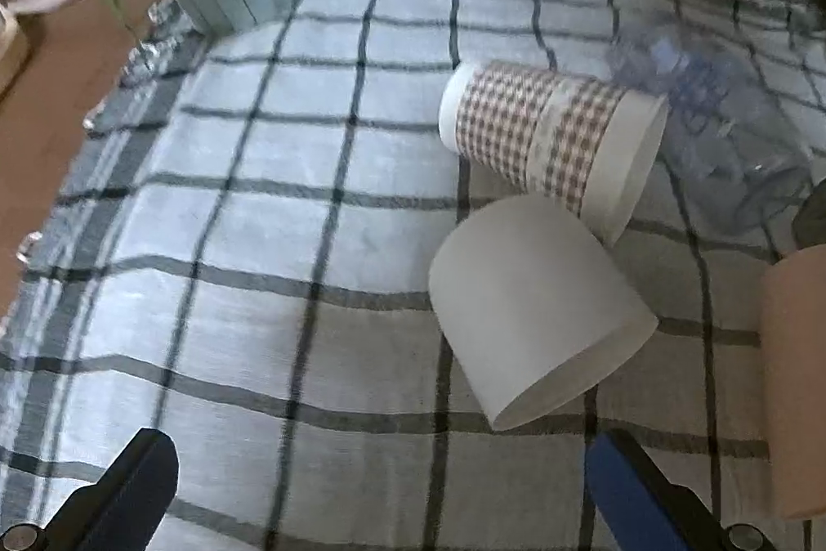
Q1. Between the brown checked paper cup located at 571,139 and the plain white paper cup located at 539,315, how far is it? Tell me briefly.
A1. ~8.3 cm

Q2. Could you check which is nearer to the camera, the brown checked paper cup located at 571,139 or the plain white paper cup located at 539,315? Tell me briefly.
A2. The plain white paper cup is the nearer one.

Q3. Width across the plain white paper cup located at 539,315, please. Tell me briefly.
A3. Roughly 6.3 cm.

